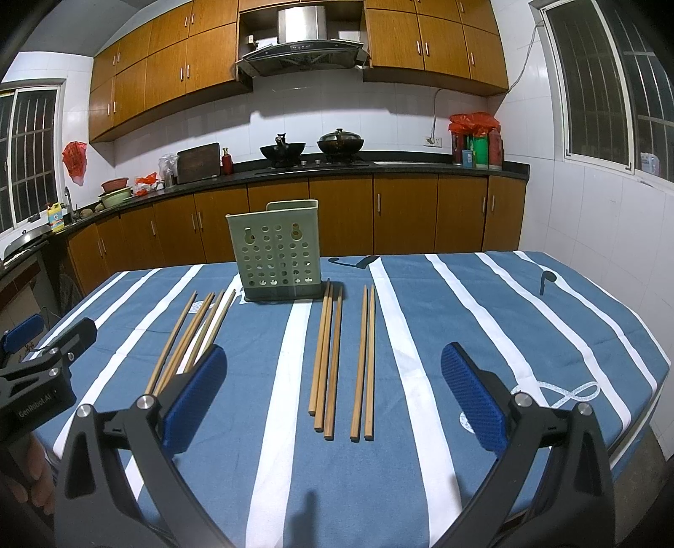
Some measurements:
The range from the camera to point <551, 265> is forty-five centimetres.
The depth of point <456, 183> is one hundred thirty-nine centimetres.
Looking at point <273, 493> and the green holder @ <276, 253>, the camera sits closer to point <273, 493>.
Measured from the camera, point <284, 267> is thirty-seven centimetres away.
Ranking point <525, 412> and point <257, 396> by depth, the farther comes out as point <257, 396>.
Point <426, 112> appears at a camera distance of one hundred sixty-six centimetres.
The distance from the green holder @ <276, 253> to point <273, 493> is twenty-nine centimetres.
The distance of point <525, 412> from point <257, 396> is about twenty-three centimetres.
